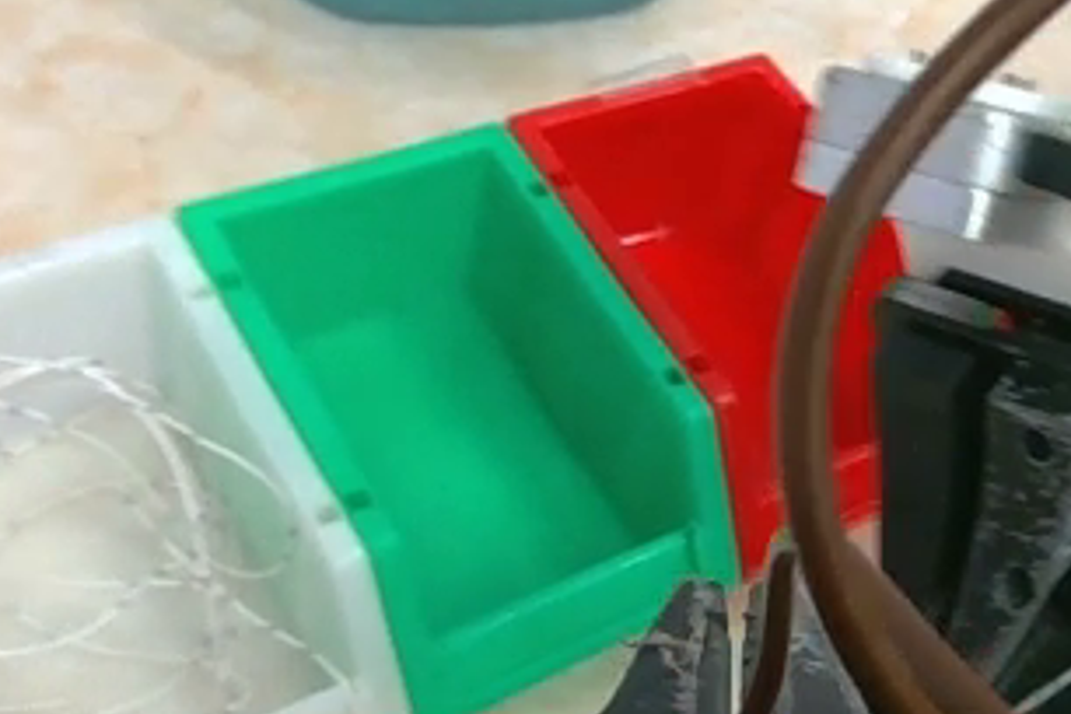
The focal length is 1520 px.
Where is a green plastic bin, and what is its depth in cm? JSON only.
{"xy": [502, 414], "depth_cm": 56.2}
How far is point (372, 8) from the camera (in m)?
0.657
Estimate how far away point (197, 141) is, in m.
0.604
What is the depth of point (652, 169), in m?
0.599
